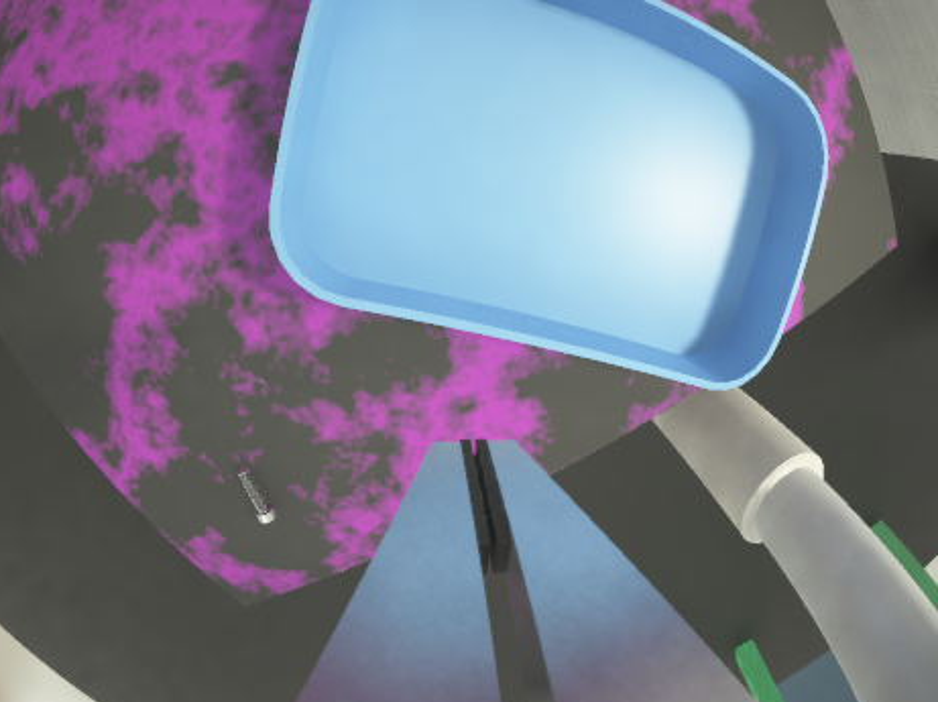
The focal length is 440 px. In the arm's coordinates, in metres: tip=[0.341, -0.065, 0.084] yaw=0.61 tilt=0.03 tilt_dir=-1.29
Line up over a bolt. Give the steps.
Bolt: pixel (257, 495)
Going straight down, the gripper lands at: (448, 318)
Error right in the image ≈ -0.117 m
Error up in the image ≈ -0.122 m
Image right, in the arm's axes = (cos(yaw), sin(yaw)) = (cos(0.61), sin(0.61)) = (0.820, 0.573)
Image up, in the arm's axes = (-sin(yaw), cos(yaw)) = (-0.573, 0.820)
Move = error right × image right + error up × image up = -0.117 × (0.820, 0.573) + (-0.122) × (-0.573, 0.820) = (-0.026, -0.167) m
Target = tip + move = (0.341, -0.065) + (-0.026, -0.167) = (0.315, -0.232) m
Length of the move = √((-0.026)² + (-0.167)²) = 0.169 m
Lined up already (within 0.02 m)? 0.169 ≥ 0.02, so no
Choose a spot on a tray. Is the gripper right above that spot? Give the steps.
Tray: pixel (552, 178)
Going straight down, the gripper lands at: (448, 318)
Error right in the image ≈ 0.052 m
Error up in the image ≈ 0.060 m
Image right, in the arm's axes = (cos(yaw), sin(yaw)) = (cos(0.61), sin(0.61)) = (0.820, 0.573)
Image up, in the arm's axes = (-sin(yaw), cos(yaw)) = (-0.573, 0.820)
Move = error right × image right + error up × image up = 0.052 × (0.820, 0.573) + 0.060 × (-0.573, 0.820) = (0.008, 0.079) m
Target = tip + move = (0.341, -0.065) + (0.008, 0.079) = (0.349, 0.014) m
Length of the move = √(0.008² + 0.079²) = 0.079 m
Lined up (within 0.02 m)? 0.079 ≥ 0.02, so no
